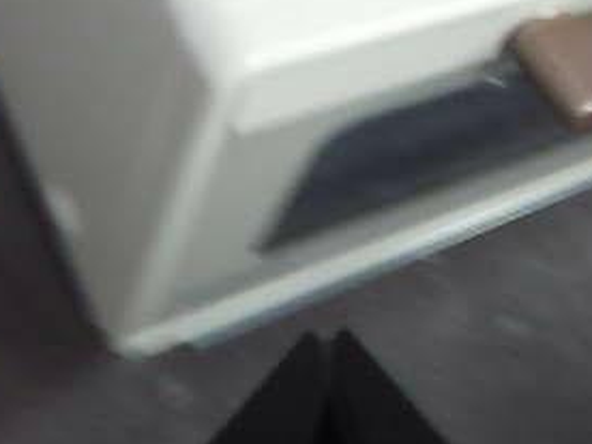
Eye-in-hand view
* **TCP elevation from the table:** 0.24 m.
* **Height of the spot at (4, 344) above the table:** 0.00 m.
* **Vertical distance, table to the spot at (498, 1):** 0.20 m.
